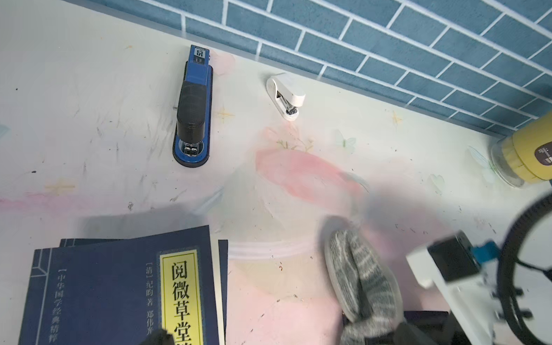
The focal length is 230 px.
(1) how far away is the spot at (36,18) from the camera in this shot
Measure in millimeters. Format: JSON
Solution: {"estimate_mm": 317}
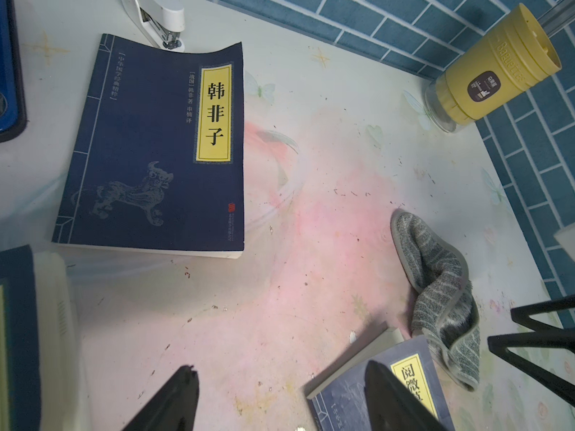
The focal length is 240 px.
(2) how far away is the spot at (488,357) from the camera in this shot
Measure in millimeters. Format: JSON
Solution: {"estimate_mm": 344}
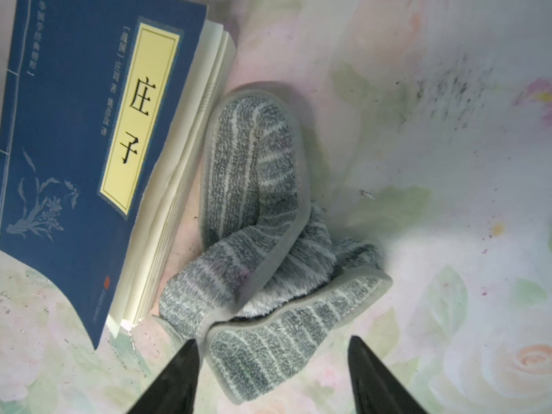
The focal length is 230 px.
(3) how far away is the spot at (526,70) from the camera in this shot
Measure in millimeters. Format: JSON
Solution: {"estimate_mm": 136}
